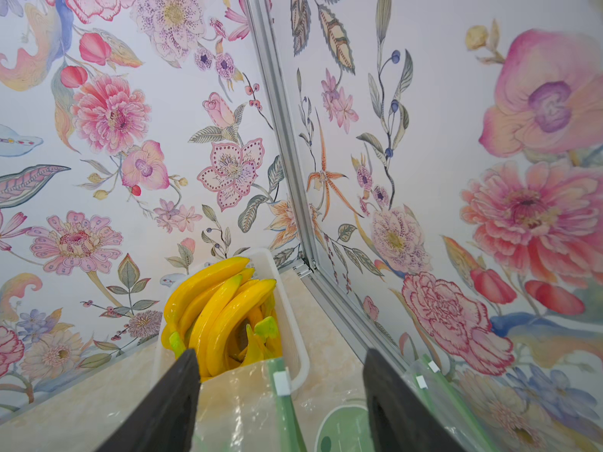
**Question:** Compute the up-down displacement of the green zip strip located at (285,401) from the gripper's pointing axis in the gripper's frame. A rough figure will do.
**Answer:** 5 inches down

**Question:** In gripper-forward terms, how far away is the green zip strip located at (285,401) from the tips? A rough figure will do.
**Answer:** approximately 2 inches

